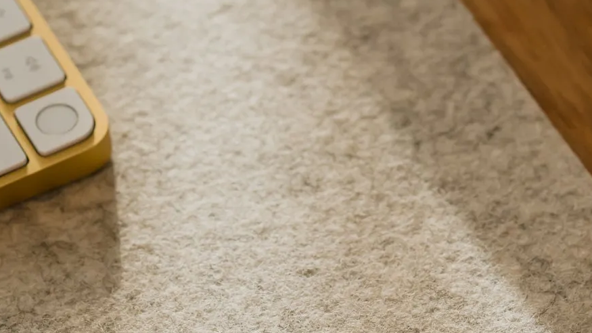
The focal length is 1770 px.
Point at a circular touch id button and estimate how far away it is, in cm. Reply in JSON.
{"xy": [55, 120], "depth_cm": 42.9}
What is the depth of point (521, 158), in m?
0.425
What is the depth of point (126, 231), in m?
0.425
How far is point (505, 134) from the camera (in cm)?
42.8
